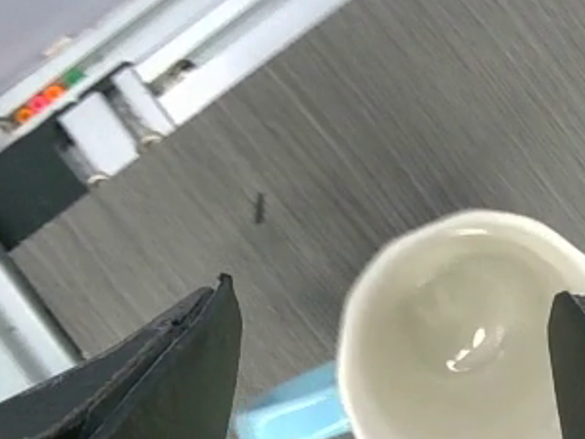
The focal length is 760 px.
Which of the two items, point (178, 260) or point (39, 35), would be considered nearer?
point (178, 260)

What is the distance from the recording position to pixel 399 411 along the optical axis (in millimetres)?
250

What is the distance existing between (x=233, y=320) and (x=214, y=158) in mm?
188

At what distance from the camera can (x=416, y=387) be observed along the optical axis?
0.950 ft

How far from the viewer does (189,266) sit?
330mm

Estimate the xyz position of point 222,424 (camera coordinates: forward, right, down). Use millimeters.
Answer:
(136, -12, 36)

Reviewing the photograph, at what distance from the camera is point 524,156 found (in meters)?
0.311

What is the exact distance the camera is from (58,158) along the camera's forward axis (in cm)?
35.6

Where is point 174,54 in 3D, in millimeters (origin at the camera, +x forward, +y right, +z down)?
(351, -52, -74)

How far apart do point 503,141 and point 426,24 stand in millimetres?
60

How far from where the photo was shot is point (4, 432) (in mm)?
83

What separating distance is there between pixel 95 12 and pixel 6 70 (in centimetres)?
5.0

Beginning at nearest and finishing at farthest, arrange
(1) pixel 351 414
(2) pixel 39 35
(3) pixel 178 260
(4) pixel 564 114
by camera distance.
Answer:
(1) pixel 351 414 < (4) pixel 564 114 < (3) pixel 178 260 < (2) pixel 39 35

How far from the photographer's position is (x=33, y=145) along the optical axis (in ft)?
1.176

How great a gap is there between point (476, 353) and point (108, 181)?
171 millimetres

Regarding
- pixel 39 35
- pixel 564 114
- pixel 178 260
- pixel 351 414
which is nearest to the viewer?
pixel 351 414

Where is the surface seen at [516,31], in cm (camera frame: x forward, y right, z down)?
(31.4, 9.6, -8.1)

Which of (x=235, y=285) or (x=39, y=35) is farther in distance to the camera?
(x=39, y=35)

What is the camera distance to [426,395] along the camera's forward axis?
0.936ft

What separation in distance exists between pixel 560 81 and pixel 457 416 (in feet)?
0.487

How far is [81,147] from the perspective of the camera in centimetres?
35.5

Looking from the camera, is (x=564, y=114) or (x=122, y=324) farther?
(x=122, y=324)

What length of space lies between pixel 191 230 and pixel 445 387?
125 mm
